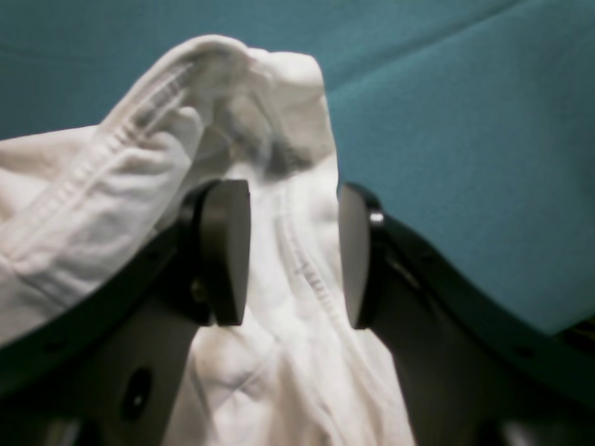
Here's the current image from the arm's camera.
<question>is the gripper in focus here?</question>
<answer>No, the dark jaws are blurry, especially toward the bottom of the frame.</answer>
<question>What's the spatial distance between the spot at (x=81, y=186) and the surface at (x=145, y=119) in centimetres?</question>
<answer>It's about 3.4 centimeters.</answer>
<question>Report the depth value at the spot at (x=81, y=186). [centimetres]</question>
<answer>It's about 12.3 centimeters away.</answer>
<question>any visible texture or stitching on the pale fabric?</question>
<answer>wrinkles and stitched seams</answer>
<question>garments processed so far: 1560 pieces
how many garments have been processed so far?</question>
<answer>1560 pieces</answer>
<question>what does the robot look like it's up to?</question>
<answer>handling a piece of white fabric</answer>
